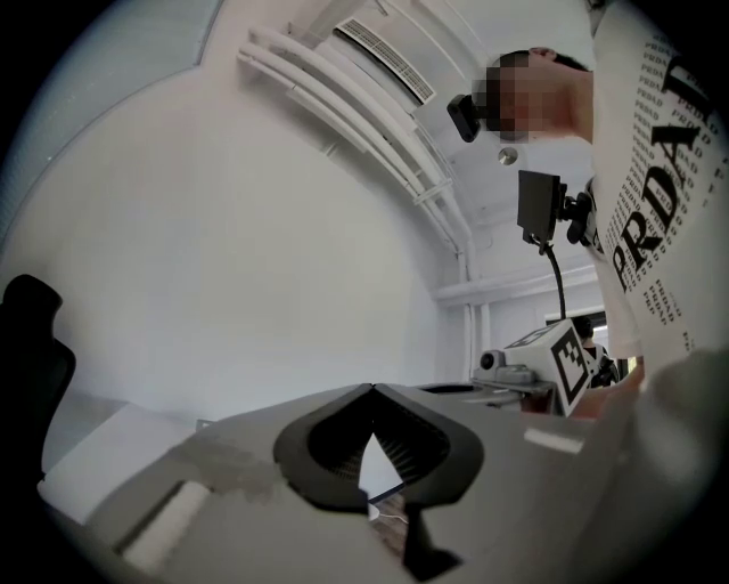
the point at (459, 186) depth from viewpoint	1.695 meters.
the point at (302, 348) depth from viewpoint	0.903 meters.
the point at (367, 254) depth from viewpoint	1.366 meters.
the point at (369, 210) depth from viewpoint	1.485 meters.
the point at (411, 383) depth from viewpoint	1.462 meters.
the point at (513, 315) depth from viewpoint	1.579 meters.
